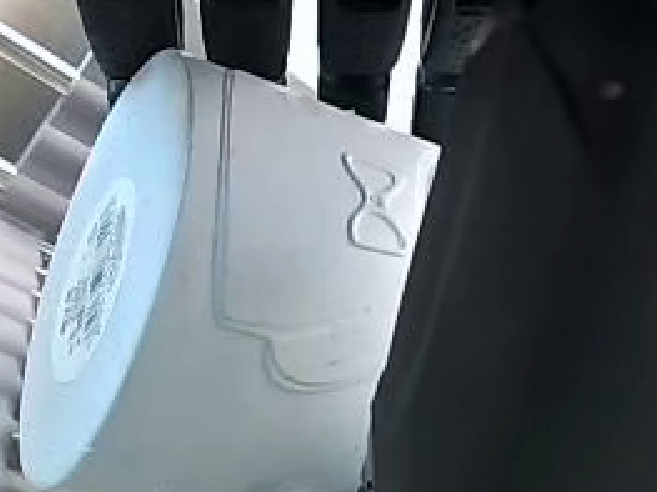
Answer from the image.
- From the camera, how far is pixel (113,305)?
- About 9.8 centimetres
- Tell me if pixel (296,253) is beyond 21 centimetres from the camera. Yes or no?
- No
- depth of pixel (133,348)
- About 9.1 centimetres
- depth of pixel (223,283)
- About 9.2 centimetres
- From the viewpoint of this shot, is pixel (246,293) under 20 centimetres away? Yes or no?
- Yes
